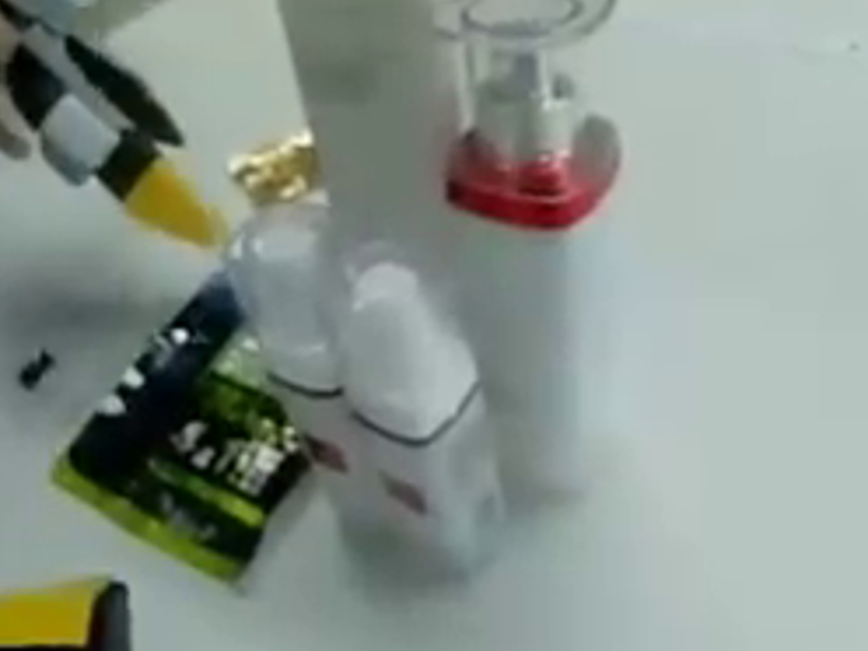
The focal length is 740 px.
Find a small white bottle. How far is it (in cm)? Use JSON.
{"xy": [411, 365], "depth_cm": 16.9}
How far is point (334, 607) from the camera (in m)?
0.222
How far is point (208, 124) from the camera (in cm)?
48.6
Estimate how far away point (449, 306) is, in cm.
17.6
